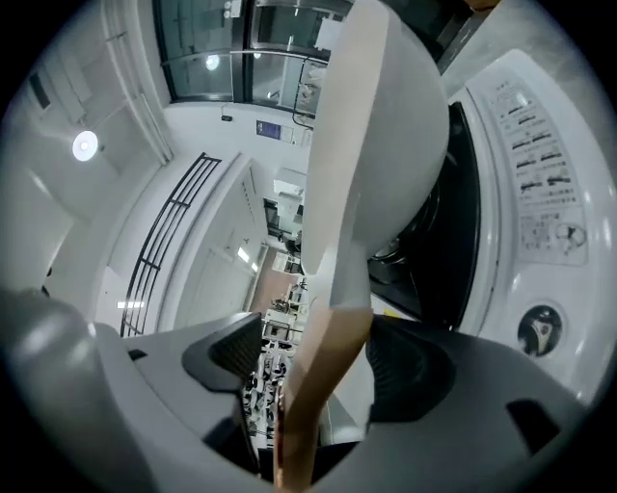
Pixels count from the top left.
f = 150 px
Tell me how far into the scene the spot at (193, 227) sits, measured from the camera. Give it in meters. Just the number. 2.034
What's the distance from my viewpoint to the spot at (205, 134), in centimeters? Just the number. 211.4
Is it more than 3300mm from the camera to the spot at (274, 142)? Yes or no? no
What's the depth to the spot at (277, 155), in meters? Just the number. 2.517
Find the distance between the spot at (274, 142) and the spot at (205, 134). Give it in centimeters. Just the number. 155.0
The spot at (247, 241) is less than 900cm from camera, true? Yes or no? yes
